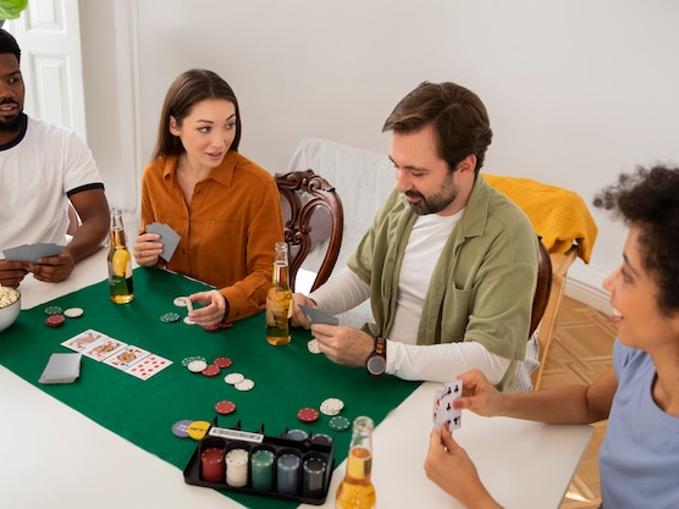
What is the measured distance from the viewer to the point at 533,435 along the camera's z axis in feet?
4.26

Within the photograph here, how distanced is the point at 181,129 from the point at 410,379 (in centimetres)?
100

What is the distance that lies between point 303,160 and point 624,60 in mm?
1786

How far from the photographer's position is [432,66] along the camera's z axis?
12.3 feet

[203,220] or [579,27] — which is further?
[579,27]

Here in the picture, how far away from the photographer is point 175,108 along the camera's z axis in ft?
6.16

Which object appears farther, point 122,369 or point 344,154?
point 344,154

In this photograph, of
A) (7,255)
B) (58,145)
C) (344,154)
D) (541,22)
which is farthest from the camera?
(541,22)

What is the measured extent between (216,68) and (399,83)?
1182 millimetres

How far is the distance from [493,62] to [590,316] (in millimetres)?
1540

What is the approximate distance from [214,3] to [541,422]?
3382 millimetres

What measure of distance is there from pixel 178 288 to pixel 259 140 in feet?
8.28

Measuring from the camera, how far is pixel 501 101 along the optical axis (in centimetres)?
371

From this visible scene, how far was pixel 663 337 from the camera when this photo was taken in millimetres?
1037

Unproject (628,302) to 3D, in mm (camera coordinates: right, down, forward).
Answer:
(471, 78, 1052)

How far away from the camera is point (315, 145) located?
9.98ft

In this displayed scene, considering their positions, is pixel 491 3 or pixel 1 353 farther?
pixel 491 3

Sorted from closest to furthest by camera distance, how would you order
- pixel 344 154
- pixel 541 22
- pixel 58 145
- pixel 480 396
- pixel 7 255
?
pixel 480 396 < pixel 7 255 < pixel 58 145 < pixel 344 154 < pixel 541 22

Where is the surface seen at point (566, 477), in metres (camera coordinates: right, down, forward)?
(0.42, 0.41, 1.19)

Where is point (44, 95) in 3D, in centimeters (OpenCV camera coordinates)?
(-170, -92, 370)

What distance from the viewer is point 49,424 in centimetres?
125

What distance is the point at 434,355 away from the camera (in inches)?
57.0

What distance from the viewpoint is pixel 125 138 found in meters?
4.09
